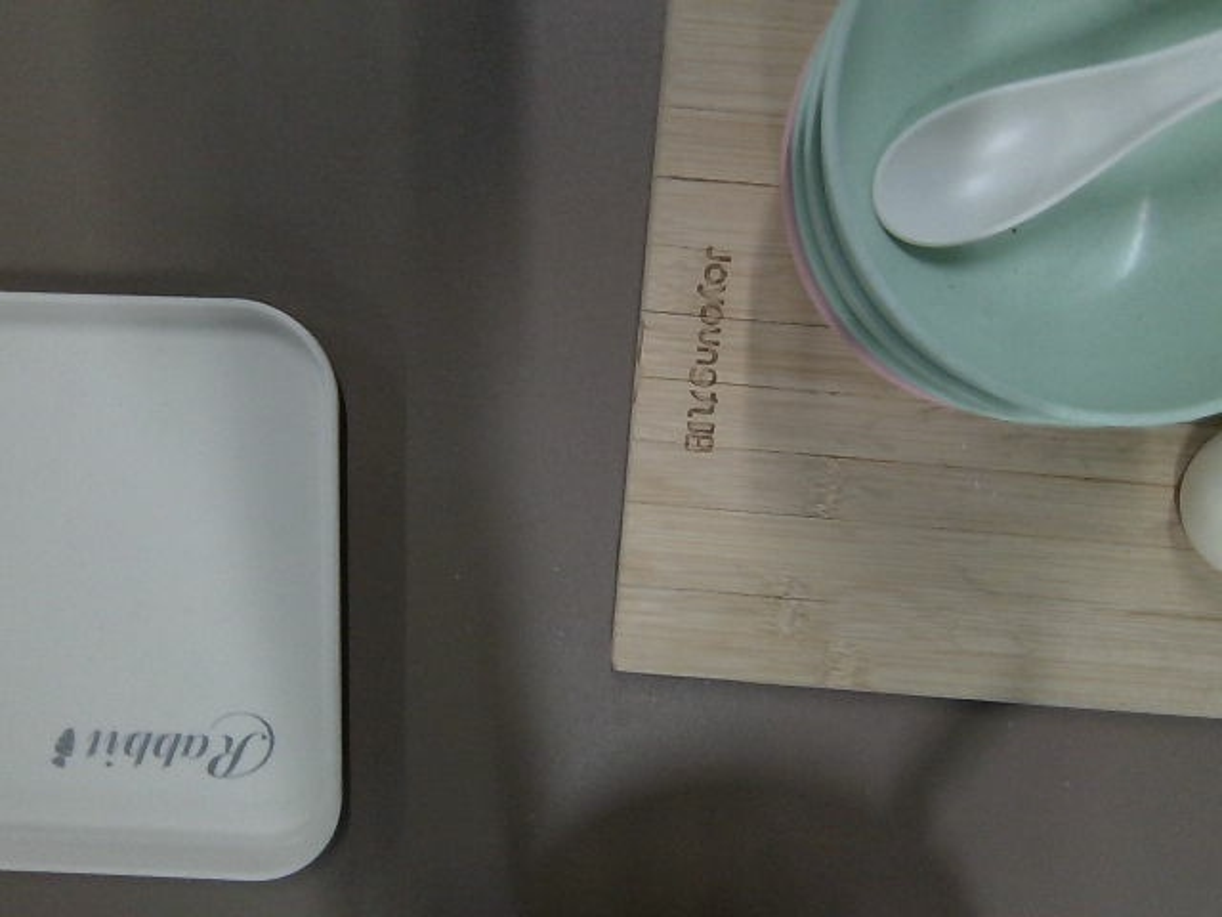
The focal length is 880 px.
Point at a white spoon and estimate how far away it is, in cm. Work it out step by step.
Position in the image: (1011, 153)
Endpoints: (1034, 79), (1072, 194)
Size in the image = sqrt((1072 - 1034)^2 + (194 - 79)^2) = 121 px
Physical size: about 3.1 cm
Depth = focal length * physical size / size in the image = 880 * 3.1 / 121 = 22.5 cm
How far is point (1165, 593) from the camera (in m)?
0.317
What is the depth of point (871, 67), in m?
0.216
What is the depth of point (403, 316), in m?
0.319
